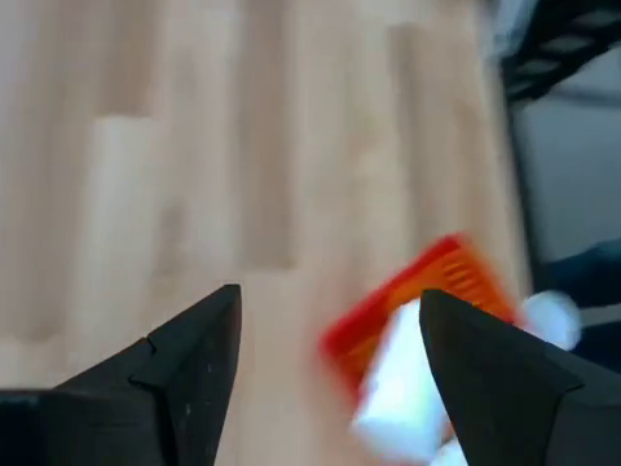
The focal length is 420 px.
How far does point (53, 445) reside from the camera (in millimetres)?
36

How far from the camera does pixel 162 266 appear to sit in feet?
0.837

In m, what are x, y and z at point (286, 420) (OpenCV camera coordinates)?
(-0.015, 0.113, 0.252)

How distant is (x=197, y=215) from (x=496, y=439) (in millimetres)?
227

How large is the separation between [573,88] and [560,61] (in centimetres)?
142.4

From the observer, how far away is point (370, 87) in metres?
0.335

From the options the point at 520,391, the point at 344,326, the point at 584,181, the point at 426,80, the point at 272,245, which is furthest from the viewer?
the point at 584,181

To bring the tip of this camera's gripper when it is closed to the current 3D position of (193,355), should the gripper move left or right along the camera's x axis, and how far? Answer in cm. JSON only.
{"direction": "left", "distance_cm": 2.6}

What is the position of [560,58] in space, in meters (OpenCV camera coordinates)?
(0.317, -0.221, 0.538)

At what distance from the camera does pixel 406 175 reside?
12.69 inches

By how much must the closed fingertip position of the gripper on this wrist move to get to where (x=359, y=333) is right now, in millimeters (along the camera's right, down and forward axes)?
(19, 34, 118)

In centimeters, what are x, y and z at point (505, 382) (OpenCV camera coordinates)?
(3.3, 2.5, 7.1)

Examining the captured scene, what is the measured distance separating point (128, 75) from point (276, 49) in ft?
0.360

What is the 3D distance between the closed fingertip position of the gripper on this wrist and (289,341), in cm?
16.4

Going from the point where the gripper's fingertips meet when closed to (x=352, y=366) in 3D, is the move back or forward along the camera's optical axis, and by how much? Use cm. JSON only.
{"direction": "forward", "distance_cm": 11.9}

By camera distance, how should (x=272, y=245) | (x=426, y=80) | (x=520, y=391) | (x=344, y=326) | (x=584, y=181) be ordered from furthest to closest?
(x=584, y=181)
(x=426, y=80)
(x=272, y=245)
(x=344, y=326)
(x=520, y=391)

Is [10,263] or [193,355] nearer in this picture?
[193,355]

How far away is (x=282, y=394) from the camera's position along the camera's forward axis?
10.05 inches

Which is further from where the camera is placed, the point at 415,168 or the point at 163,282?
the point at 415,168

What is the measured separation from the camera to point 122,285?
0.246 metres

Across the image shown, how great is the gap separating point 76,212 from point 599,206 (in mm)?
1788

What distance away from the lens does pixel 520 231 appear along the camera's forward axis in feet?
1.111

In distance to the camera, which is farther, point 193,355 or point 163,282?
point 163,282

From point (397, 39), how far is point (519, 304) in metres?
0.237

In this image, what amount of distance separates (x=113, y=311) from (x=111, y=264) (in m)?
0.028

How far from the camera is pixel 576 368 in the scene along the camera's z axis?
66 millimetres

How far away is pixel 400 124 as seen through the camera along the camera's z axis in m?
0.333
